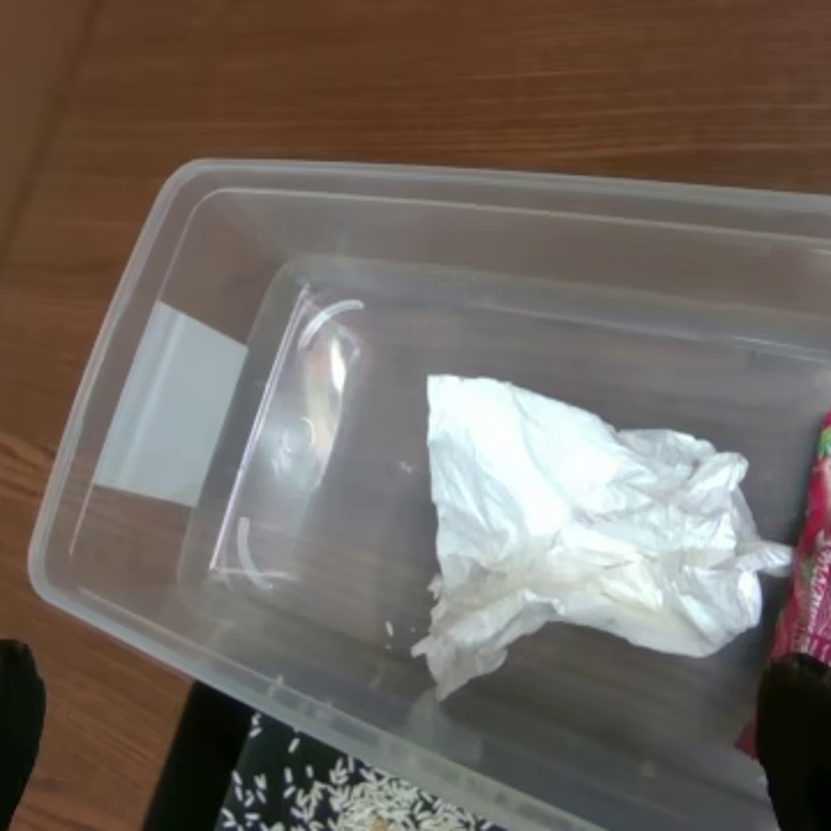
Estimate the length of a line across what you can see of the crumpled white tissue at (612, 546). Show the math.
Real size: about 12.3 cm
Edge pixels: (437, 536), (789, 557)
Size in pixels = sqrt((789 - 437)^2 + (557 - 536)^2) = 353 px
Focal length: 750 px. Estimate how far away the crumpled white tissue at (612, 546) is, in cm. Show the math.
Depth = focal length * real size / size in pixels = 750 * 12.3 / 353 = 26.1 cm
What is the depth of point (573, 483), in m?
0.28
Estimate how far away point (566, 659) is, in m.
0.30
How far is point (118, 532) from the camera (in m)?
0.32
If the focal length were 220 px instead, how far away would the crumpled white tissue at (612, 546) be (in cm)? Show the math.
Depth = focal length * real size / size in pixels = 220 * 12.3 / 353 = 7.7 cm
